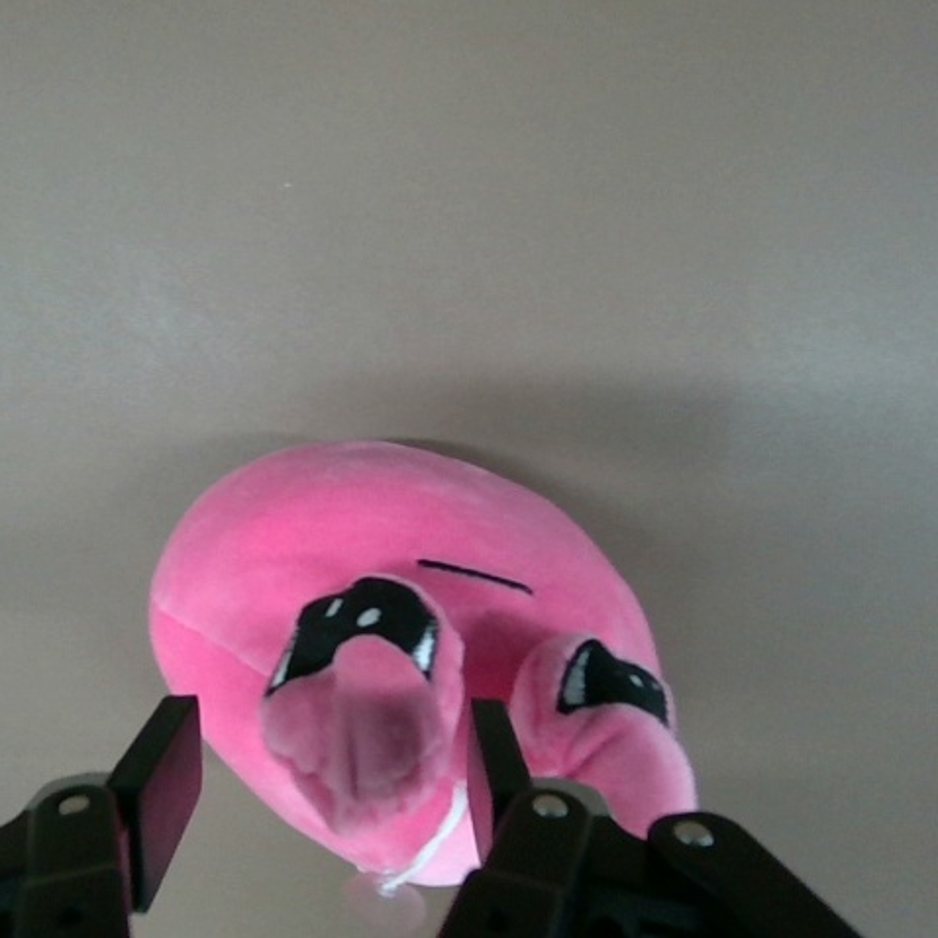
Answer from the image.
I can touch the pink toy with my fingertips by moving 0 cm left, 2 cm up and 1 cm forward.
